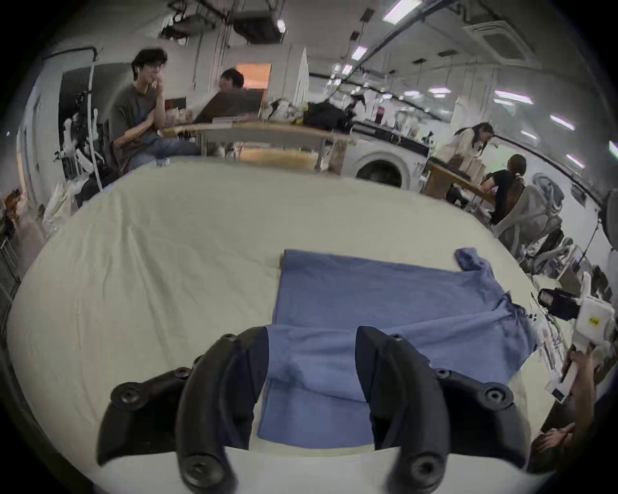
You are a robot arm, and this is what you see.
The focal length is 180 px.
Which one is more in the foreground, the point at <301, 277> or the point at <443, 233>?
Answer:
point at <301, 277>
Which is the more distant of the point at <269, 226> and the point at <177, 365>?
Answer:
point at <269, 226>
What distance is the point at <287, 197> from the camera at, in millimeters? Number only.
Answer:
510
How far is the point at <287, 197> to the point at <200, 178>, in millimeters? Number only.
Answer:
325
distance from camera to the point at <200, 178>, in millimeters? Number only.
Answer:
529
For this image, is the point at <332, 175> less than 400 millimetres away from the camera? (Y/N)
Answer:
N
